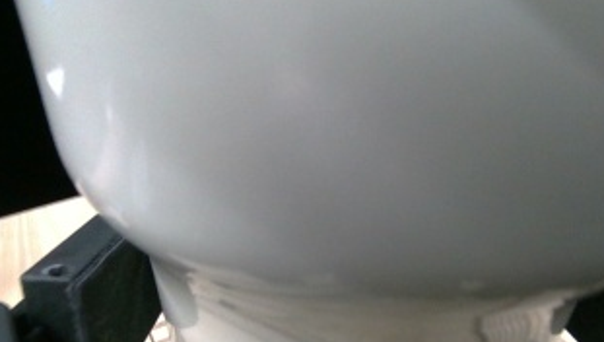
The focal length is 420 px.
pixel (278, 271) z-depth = 0.055 m
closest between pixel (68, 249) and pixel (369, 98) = Pixel (369, 98)
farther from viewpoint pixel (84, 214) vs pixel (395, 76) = Pixel (84, 214)
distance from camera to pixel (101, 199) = 0.063 m
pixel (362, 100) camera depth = 0.044 m
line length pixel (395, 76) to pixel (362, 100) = 0.004 m
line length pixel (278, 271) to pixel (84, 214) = 0.452 m
